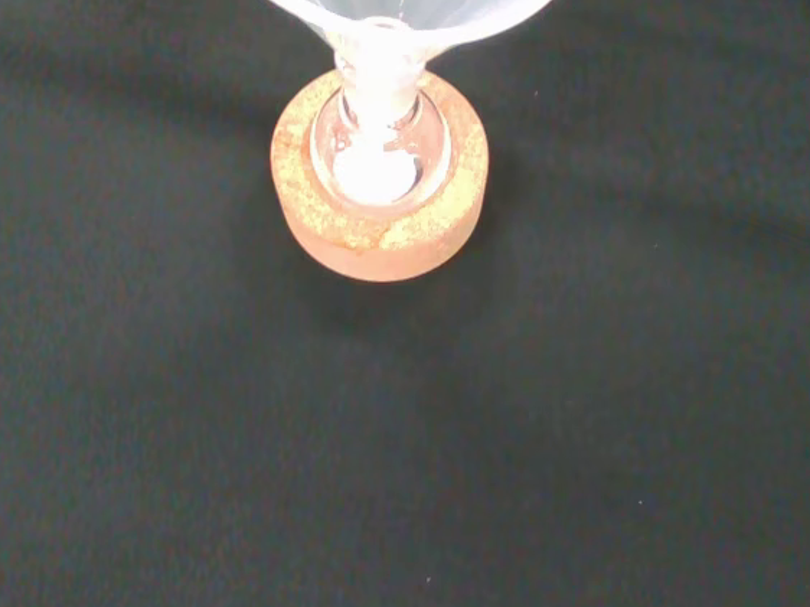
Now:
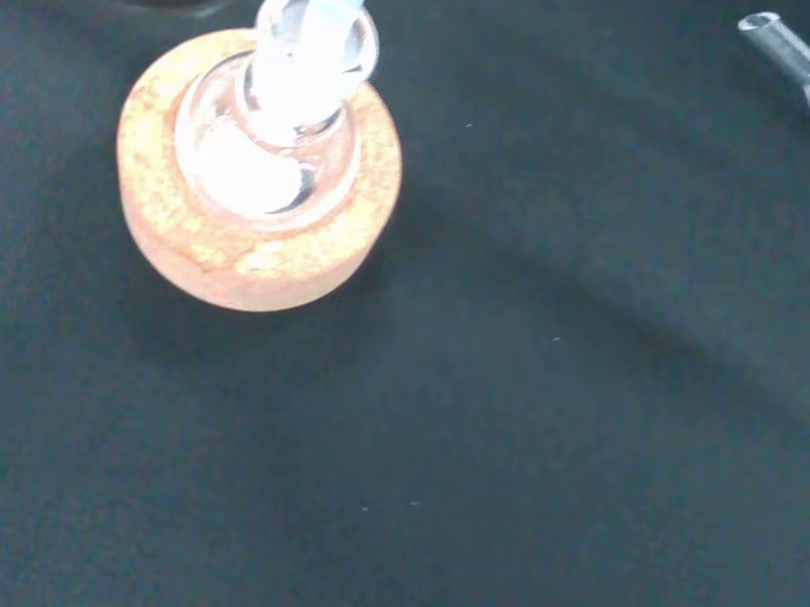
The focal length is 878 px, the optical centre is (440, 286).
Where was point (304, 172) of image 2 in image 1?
[416, 160]
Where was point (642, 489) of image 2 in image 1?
[764, 349]
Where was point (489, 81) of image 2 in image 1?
[544, 51]
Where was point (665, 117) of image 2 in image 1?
[707, 35]
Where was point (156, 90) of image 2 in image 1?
[290, 131]
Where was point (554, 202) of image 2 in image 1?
[625, 134]
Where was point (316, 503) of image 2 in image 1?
[491, 417]
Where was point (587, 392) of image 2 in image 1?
[695, 281]
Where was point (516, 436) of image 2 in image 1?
[642, 330]
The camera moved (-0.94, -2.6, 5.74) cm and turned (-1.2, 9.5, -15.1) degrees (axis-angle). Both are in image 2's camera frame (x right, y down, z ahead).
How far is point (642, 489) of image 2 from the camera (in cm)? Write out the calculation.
Match in image 1: (764, 349)
Lens distortion: small
Without the rotation = (764, 349) rotated by (1.2, -9.5, 15.1) degrees = (584, 388)
Parallax in y = 388 - 489 = -101 px
Pixels from centre = 388 - 286 = 102 px
Depth = (focal length × move down - pixels from centre × move ahead) / parallax = (878 × (-2.6) - 102 × 5.74) / (-101) = (-2282.8 - 585.48) / (-101) = -2868.28 / (-101) = 28.4 cm
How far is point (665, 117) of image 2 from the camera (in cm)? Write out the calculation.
Match in image 1: (707, 35)
Lens distortion: small
Without the rotation = (707, 35) rotated by (1.2, -9.5, 15.1) degrees = (612, 83)
Parallax in x = 612 - 665 = -53 px
Pixels from centre = 612 - 440 = 172 px
Depth = (focal length × move right - pixels from centre × move ahead) / parallax = (878 × (-0.94) - 172 × 5.74) / (-53) = (-825.32 - 987.28) / (-53) = -1812.6 / (-53) = 34.2 cm
